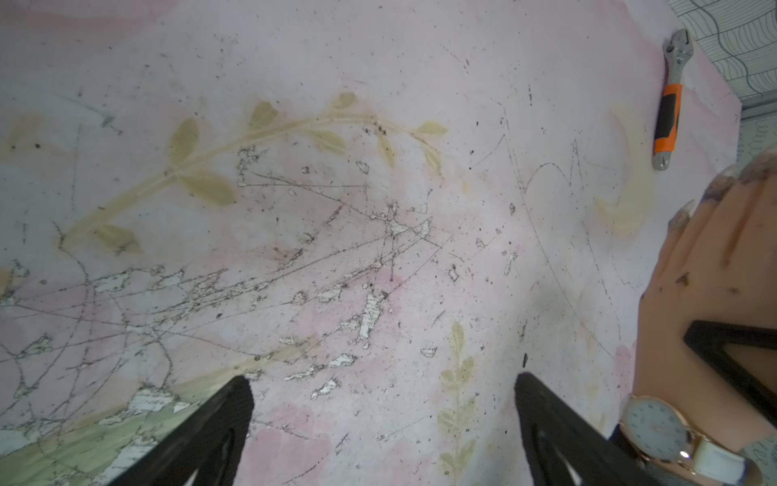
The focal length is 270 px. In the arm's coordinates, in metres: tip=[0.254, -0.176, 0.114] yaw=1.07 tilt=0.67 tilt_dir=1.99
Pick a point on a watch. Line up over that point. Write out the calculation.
Watch: pixel (657, 429)
Going straight down, the gripper lands at: (320, 324)
Gap right in the picture ≈ 0.175 m
Gap up in the picture ≈ -0.053 m
Picture right, in the arm's axes = (cos(yaw), sin(yaw)) = (cos(1.07), sin(1.07)) = (0.480, 0.877)
Picture up, in the arm's axes = (-sin(yaw), cos(yaw)) = (-0.877, 0.480)
Move = gap right · picture right + gap up · picture up = 0.175 · (0.480, 0.877) + (-0.053) · (-0.877, 0.480) = (0.130, 0.128) m
Goal = tip + move = (0.254, -0.176) + (0.130, 0.128) = (0.384, -0.048) m
Distance to move = √(0.130² + 0.128²) = 0.182 m
Already lined up (within 0.02 m)? 0.182 ≥ 0.02, so no
